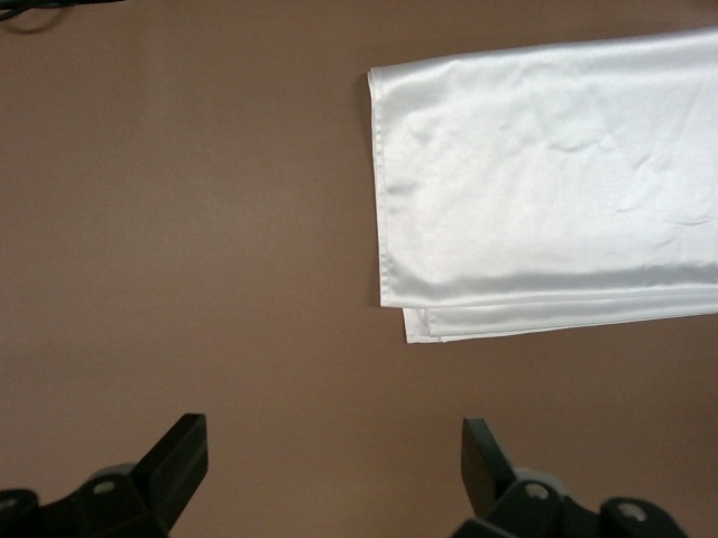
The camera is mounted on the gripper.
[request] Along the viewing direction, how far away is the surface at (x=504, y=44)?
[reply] 54.9 centimeters.
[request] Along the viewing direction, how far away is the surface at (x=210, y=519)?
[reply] 61.3 centimeters.
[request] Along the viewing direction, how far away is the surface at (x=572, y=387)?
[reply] 58.2 centimeters.
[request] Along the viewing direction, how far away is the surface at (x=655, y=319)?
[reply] 57.0 centimeters.
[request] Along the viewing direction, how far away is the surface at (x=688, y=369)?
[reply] 57.5 centimeters.
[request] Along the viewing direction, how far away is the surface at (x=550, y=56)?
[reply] 53.9 centimeters.
